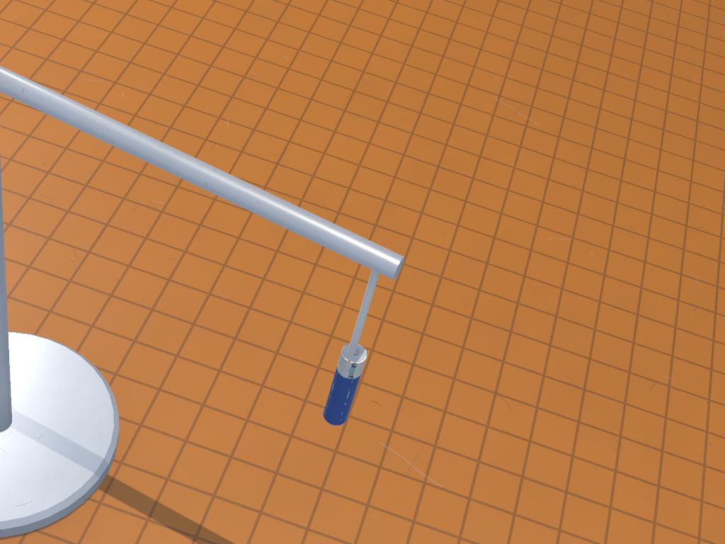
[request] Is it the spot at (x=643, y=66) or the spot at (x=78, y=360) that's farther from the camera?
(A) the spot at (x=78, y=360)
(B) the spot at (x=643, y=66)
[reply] (B) the spot at (x=643, y=66)
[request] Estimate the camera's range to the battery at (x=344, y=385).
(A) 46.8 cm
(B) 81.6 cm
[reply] (A) 46.8 cm
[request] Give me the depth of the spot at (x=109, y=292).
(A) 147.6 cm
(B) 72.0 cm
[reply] (B) 72.0 cm
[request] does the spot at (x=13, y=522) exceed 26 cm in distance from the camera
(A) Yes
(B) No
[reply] (A) Yes
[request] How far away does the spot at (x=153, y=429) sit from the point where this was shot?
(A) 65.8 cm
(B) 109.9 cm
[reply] (A) 65.8 cm
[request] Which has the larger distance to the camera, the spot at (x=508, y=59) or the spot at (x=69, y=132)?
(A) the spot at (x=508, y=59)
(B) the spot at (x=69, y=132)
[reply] (A) the spot at (x=508, y=59)
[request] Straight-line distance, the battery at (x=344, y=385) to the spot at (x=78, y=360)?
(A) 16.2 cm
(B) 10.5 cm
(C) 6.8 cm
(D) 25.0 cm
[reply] (D) 25.0 cm
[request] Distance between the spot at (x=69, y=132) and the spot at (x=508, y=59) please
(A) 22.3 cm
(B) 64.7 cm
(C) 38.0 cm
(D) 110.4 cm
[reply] (C) 38.0 cm
